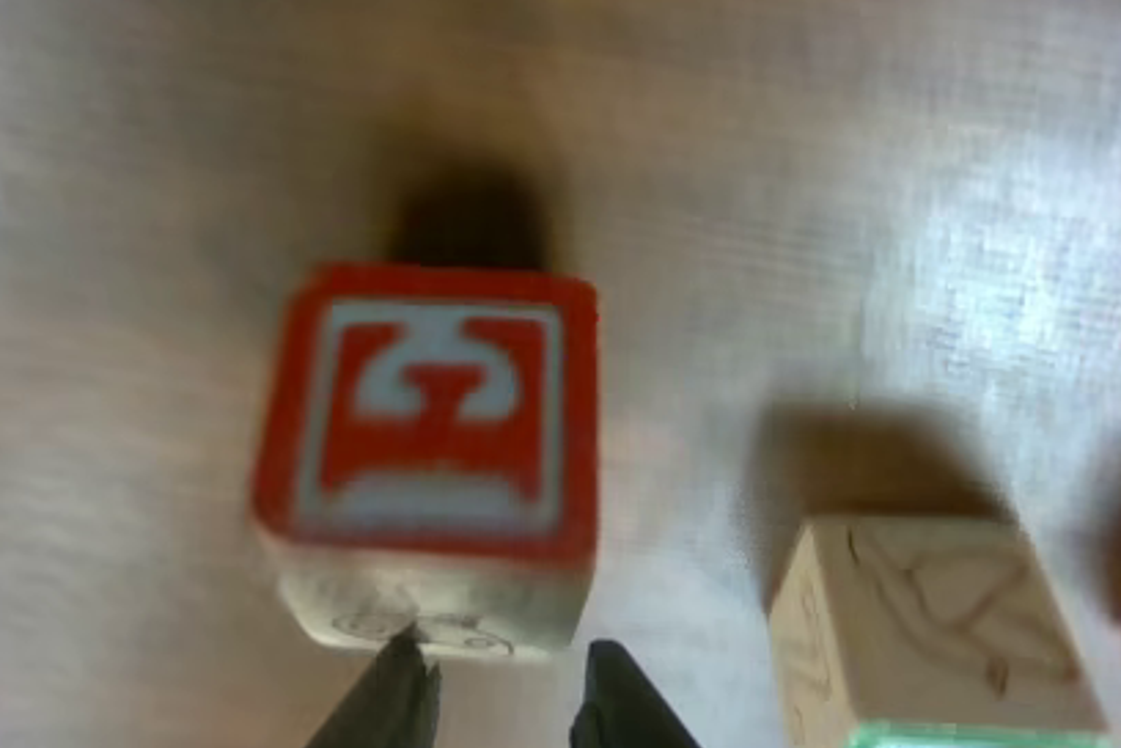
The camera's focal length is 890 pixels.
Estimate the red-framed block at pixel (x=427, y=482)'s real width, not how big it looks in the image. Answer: 2.9 centimetres.
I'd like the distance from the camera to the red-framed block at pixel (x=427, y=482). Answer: 7.5 centimetres.
